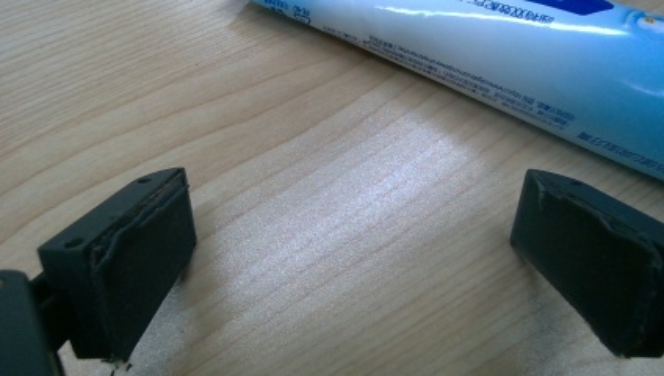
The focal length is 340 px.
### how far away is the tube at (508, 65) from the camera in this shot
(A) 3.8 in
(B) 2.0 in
(A) 3.8 in

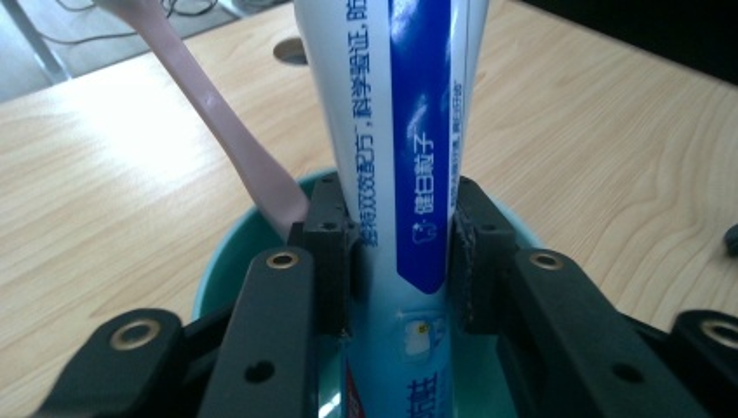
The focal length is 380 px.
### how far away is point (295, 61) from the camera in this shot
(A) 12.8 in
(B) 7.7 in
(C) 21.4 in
(A) 12.8 in

